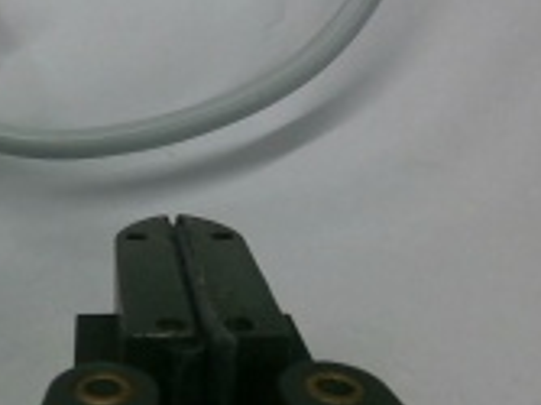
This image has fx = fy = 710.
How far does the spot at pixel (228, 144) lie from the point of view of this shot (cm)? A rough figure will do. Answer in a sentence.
The camera is separated from the spot at pixel (228, 144) by 18 centimetres.

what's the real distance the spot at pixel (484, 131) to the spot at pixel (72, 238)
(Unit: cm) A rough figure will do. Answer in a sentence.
Taking depth into account, the spot at pixel (484, 131) and the spot at pixel (72, 238) are 11 centimetres apart.

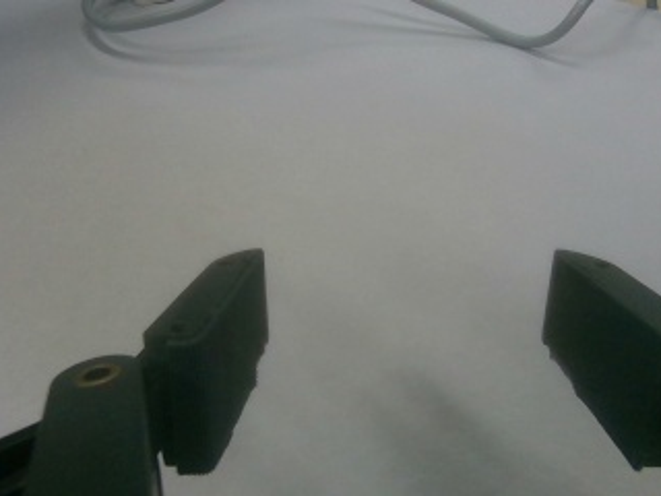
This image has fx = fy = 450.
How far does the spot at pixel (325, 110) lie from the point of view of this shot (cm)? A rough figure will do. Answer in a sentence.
The camera is separated from the spot at pixel (325, 110) by 25 centimetres.

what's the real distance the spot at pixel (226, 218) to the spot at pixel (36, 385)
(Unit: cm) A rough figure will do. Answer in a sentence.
Taking depth into account, the spot at pixel (226, 218) and the spot at pixel (36, 385) are 9 centimetres apart.

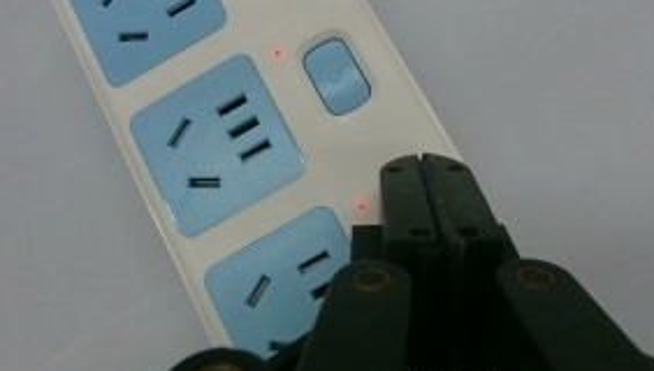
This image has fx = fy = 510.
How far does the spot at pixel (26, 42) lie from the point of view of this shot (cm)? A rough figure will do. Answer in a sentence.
The camera is separated from the spot at pixel (26, 42) by 17 centimetres.

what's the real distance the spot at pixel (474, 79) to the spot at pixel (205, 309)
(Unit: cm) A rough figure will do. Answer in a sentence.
Taking depth into account, the spot at pixel (474, 79) and the spot at pixel (205, 309) are 9 centimetres apart.

